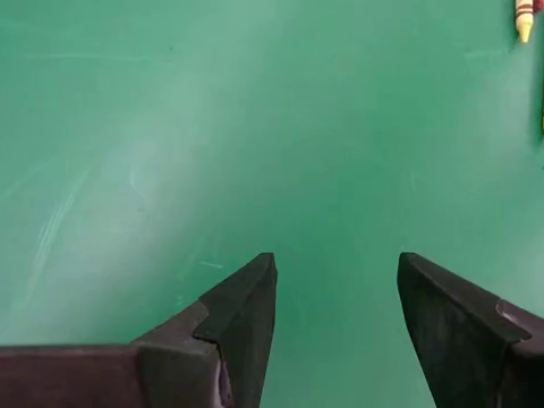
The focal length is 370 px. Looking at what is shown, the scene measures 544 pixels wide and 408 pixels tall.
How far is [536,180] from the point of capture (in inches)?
7.50

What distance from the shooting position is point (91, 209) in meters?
0.139

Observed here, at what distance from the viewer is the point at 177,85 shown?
0.153 m

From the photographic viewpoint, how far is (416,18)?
188 millimetres

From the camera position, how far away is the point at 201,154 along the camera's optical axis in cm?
15.1

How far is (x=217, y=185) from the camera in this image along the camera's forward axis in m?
0.151

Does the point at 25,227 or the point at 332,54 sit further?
the point at 332,54

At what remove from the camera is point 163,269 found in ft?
0.464

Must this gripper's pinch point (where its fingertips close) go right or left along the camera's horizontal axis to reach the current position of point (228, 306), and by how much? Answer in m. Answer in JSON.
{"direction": "left", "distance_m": 0.028}

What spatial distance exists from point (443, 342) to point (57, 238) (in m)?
0.128

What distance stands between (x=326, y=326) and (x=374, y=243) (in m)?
0.042

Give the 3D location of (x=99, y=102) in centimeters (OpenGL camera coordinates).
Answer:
(-6.5, 3.9, -14.5)

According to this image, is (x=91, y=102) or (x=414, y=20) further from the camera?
(x=414, y=20)

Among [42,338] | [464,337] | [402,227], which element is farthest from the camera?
[402,227]

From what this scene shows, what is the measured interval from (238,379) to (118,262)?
0.084 metres

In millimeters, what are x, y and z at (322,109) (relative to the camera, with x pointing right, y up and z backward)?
(23, 43, -167)

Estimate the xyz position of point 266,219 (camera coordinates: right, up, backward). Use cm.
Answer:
(-0.2, -0.6, -15.3)

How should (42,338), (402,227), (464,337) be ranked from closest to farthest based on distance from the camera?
(464,337), (42,338), (402,227)

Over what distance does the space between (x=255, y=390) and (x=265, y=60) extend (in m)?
0.134

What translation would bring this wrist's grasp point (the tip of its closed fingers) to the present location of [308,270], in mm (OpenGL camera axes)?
(-4, -8, -45)

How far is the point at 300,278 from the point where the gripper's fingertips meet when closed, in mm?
46

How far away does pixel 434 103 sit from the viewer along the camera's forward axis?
0.183 m

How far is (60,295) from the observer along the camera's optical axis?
13.2 centimetres

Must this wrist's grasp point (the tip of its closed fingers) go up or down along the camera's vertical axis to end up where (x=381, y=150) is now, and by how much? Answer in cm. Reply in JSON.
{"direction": "up", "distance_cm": 4.5}

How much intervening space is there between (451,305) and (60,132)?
0.141 meters

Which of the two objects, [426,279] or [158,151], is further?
[158,151]

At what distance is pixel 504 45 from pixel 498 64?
14mm
